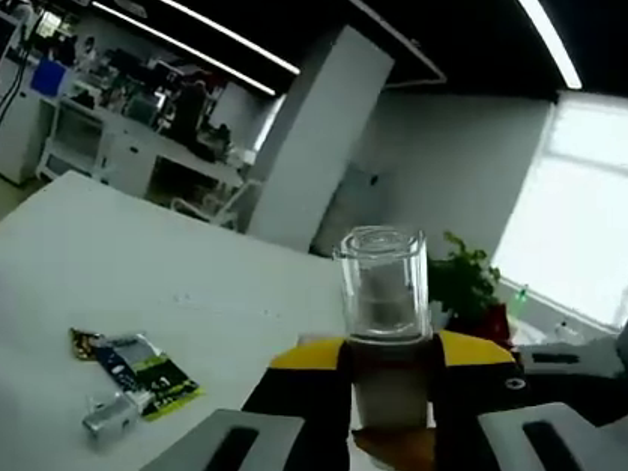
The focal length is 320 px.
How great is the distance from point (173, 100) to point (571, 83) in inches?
206.00

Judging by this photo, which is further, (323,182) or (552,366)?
(323,182)

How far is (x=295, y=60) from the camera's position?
181.85 inches

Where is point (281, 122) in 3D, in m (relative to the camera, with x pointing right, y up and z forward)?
(-0.362, 1.131, 3.114)

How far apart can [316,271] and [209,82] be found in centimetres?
529.1

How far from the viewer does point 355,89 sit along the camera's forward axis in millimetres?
2984

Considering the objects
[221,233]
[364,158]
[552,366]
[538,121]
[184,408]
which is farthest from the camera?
[364,158]

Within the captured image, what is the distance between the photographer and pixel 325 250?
414.1 cm

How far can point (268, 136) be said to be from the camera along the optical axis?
10.813ft

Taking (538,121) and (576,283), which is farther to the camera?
(538,121)

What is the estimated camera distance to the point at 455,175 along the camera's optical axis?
111.53 inches

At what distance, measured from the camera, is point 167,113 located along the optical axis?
4.176 metres

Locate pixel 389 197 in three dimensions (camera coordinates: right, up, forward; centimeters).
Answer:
(85.3, 42.1, 349.5)

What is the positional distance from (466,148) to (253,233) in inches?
90.16

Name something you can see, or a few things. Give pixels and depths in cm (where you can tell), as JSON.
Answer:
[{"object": "small tube", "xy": [110, 419]}, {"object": "green sachet", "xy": [147, 373], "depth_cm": 40.0}, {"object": "white table", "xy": [65, 295]}, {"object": "white skincare bottle", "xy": [383, 333], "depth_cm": 9.5}, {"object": "potted plant", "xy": [467, 280], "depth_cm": 98.2}]

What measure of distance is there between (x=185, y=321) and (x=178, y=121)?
13.639 ft

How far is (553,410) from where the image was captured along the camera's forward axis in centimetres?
4.8

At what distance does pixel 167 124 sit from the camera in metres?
4.140
